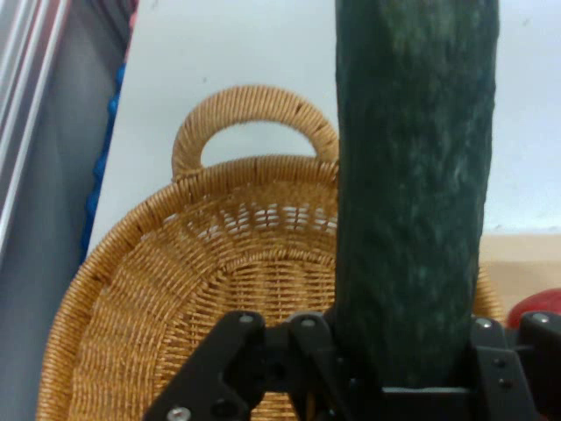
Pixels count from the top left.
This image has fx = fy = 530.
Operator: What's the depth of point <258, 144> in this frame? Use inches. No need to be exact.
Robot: About 18 in.
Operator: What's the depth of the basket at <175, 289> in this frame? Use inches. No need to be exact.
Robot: About 15 in.
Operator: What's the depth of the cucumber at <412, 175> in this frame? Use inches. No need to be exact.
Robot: About 4 in.
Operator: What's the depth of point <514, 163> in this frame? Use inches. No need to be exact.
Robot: About 16 in.
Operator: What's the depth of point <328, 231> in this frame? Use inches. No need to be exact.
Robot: About 15 in.
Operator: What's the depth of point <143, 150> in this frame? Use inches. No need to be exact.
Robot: About 18 in.
